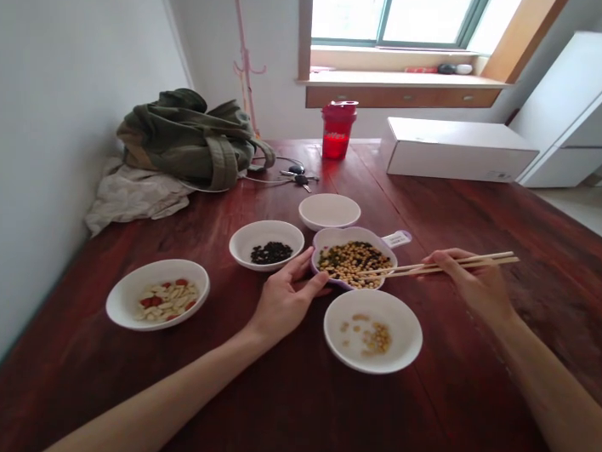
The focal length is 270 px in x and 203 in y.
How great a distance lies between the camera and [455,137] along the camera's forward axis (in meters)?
0.64

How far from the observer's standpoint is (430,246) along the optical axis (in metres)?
0.51

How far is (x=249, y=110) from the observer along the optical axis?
1560 millimetres

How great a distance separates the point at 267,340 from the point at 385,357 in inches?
5.86

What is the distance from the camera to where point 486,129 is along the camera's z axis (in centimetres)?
70.7

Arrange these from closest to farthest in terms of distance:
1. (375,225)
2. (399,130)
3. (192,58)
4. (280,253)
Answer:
1. (280,253)
2. (375,225)
3. (399,130)
4. (192,58)

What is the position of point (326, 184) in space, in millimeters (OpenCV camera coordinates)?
(66, -144, 681)

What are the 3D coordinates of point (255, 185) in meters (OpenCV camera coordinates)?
(-0.109, -0.133, 0.656)

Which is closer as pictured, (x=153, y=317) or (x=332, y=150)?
(x=153, y=317)

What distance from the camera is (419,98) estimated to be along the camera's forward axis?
6.009ft

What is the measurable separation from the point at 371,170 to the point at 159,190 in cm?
52.9

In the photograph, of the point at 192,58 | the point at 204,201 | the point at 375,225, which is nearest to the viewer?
the point at 375,225

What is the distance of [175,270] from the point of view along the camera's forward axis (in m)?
0.42

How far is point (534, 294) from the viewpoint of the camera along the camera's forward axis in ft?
1.44

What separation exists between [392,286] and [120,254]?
0.47 meters

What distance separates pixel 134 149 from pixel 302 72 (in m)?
1.44

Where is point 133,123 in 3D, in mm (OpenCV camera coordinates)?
(-348, -284, 552)

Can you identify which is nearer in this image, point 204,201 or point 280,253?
point 280,253

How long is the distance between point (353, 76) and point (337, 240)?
1.84m

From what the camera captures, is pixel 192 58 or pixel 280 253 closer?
pixel 280 253

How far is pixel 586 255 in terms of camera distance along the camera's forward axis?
0.50 meters

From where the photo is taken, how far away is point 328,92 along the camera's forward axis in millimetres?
1720

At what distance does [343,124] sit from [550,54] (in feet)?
6.81
